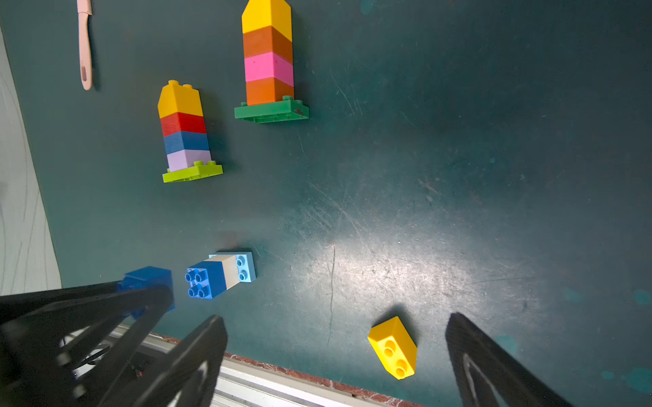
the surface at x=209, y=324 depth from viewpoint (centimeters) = 8.4
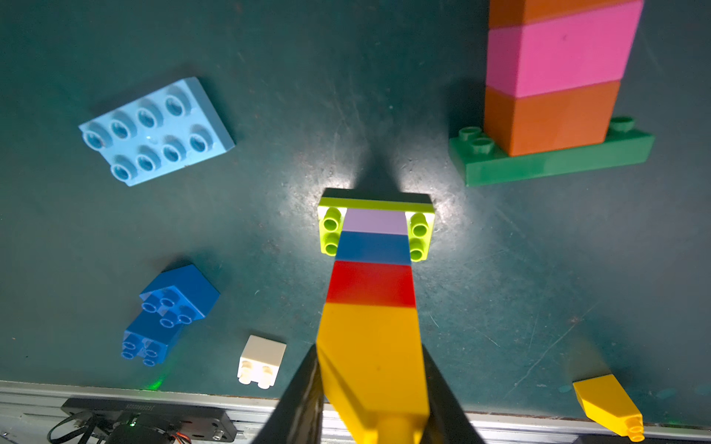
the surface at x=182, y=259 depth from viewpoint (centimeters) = 17.6
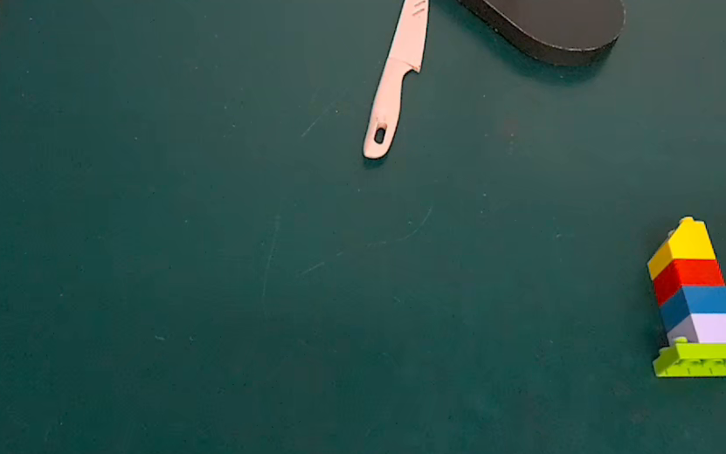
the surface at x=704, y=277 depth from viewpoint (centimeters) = 36.8
